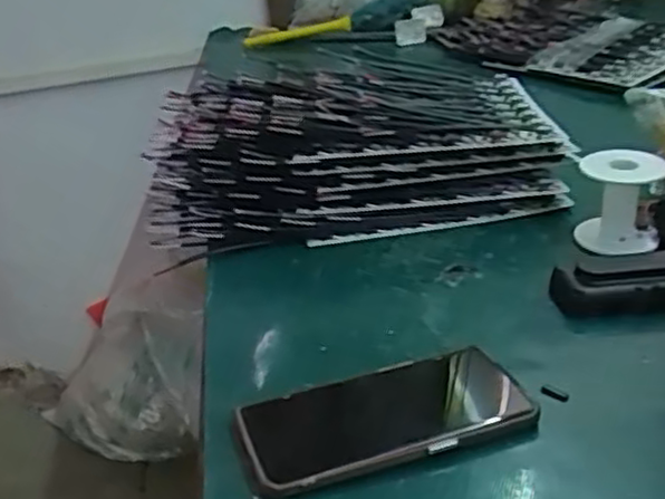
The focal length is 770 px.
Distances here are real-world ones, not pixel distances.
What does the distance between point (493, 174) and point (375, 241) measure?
119 millimetres

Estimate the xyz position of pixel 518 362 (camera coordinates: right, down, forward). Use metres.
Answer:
(0.116, 0.071, 0.484)

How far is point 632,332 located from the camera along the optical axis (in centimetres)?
51.8

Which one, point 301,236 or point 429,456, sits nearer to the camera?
point 429,456

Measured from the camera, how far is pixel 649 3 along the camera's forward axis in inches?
44.89

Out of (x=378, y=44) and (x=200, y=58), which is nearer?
(x=378, y=44)

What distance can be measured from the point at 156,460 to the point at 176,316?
288 mm

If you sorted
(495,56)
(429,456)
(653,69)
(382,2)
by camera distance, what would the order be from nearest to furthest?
1. (429,456)
2. (653,69)
3. (495,56)
4. (382,2)

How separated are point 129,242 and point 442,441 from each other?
1228 millimetres

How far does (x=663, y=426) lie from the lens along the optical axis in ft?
1.43

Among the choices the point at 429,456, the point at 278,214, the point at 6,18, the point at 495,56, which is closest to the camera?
the point at 429,456

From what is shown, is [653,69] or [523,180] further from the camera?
[653,69]

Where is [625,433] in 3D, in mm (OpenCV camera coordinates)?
(165, 104, 435)

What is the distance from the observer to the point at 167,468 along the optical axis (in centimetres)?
139.0

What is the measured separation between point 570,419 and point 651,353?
0.09m

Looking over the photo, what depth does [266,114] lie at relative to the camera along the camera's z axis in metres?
0.72

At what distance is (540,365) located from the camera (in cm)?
48.7

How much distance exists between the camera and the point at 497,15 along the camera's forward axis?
115.8 cm

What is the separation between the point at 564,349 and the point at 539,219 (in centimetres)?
18.3

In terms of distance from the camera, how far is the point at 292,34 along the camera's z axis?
1220 millimetres

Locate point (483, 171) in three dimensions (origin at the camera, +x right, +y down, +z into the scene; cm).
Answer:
(13.0, -6.7, 66.6)

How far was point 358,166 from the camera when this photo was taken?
66.2cm

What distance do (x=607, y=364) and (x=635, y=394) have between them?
3.0 cm
